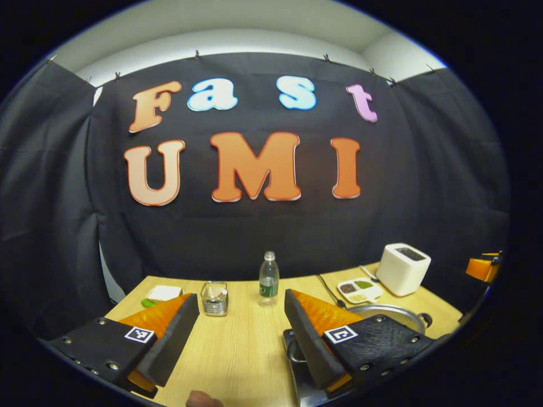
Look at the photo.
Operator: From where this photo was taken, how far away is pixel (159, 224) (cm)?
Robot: 70.7 cm
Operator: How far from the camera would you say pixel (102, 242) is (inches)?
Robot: 23.1 in
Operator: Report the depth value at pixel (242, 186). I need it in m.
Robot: 0.732 m
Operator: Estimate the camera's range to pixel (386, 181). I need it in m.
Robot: 0.821 m
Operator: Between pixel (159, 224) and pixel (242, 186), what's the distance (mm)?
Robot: 433 mm
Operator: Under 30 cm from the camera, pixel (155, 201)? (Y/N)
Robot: N
